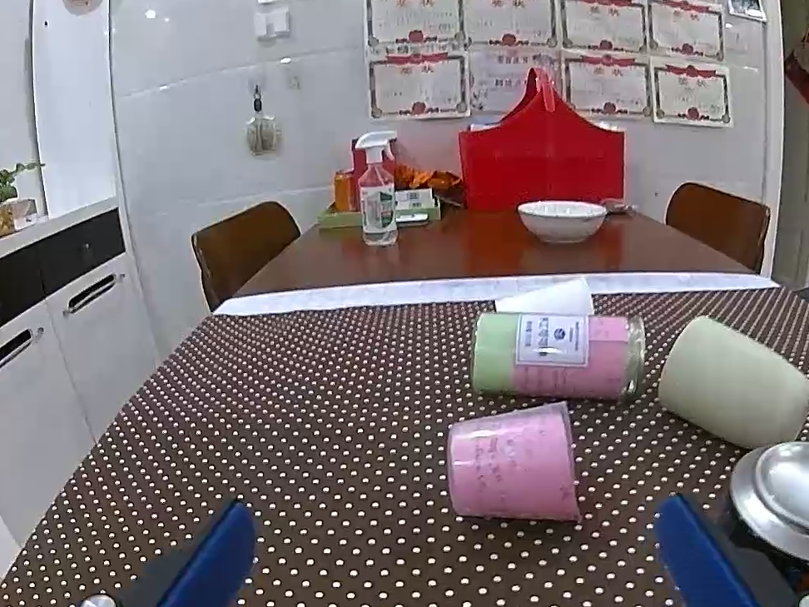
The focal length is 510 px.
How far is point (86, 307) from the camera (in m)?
1.19
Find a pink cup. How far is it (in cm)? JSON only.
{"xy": [512, 463], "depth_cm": 26.8}
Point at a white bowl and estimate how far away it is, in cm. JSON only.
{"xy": [558, 222], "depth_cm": 87.7}
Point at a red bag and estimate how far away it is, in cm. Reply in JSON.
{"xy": [543, 151], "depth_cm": 118.4}
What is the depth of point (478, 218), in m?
1.16
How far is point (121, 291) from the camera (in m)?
1.37
